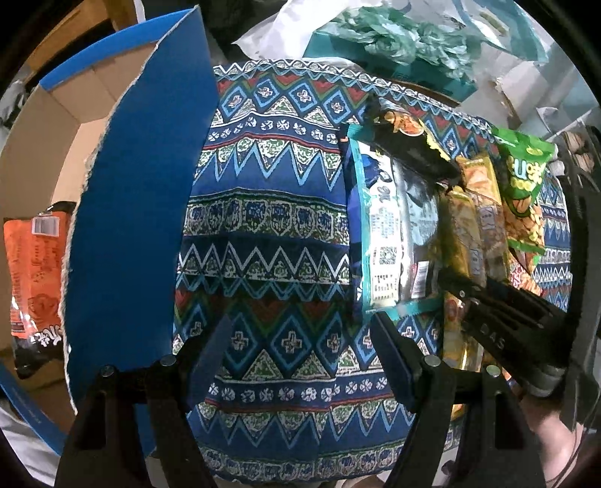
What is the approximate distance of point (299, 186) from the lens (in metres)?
0.166

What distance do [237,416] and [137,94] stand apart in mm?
205

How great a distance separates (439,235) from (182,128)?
0.717ft

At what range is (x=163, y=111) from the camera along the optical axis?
0.094m

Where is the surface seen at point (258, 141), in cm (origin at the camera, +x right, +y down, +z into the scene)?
(-3.2, -8.7, 16.3)

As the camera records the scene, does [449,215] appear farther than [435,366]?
Yes

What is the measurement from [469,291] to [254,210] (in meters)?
0.167

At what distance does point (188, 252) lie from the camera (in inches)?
6.30

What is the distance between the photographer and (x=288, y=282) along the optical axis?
0.507ft

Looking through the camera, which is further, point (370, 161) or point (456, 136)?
point (456, 136)

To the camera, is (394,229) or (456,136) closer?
(394,229)

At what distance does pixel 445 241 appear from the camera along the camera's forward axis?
0.173 metres

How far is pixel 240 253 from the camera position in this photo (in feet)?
0.491

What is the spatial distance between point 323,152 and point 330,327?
0.138m

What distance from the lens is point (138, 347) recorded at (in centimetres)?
9.7

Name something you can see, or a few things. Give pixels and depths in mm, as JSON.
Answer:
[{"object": "table", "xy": [271, 233], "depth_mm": 155}]

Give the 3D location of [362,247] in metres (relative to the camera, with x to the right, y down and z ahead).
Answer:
(0.045, -0.003, 0.161)

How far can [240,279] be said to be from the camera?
0.484 ft
